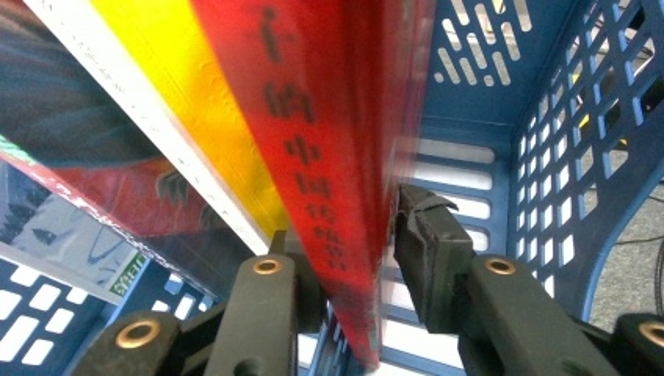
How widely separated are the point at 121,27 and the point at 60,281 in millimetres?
162

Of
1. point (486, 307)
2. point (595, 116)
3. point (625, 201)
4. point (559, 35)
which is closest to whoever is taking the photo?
point (486, 307)

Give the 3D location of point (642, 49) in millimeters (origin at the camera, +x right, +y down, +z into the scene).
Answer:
(106, -47, 115)

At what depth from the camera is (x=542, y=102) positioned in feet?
0.663

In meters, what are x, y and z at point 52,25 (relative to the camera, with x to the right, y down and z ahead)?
(-0.059, -0.034, 0.071)

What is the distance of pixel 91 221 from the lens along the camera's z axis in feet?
0.597

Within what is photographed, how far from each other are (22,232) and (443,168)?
0.249 m

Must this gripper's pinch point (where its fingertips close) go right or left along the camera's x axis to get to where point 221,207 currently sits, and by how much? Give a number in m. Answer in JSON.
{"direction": "left", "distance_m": 0.051}

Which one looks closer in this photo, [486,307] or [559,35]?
[486,307]

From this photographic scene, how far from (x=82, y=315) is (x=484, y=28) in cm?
29.9

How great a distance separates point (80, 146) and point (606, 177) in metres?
0.160

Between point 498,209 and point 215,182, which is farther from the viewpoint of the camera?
point 498,209

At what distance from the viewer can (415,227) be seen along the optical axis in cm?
8.4

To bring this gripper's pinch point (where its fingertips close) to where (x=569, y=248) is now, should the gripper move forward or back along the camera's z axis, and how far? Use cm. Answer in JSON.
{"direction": "forward", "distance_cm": 2.0}

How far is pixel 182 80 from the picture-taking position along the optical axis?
0.300 feet

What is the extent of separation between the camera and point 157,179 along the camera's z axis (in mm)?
115

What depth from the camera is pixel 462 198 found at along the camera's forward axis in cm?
24.1

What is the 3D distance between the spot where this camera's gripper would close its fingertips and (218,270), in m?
0.087

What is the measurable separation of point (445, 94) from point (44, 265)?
0.844ft

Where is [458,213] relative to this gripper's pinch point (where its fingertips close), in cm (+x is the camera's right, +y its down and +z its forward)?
(7.8, 1.1, 12.2)

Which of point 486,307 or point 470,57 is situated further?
point 470,57

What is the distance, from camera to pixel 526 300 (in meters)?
0.060

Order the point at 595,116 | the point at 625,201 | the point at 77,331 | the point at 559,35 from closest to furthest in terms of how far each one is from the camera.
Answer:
the point at 625,201 < the point at 595,116 < the point at 559,35 < the point at 77,331

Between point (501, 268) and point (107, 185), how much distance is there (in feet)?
0.349

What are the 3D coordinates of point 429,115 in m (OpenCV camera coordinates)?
(0.076, -0.057, 0.263)

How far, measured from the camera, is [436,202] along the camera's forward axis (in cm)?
8.9

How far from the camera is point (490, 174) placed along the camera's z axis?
0.248 metres
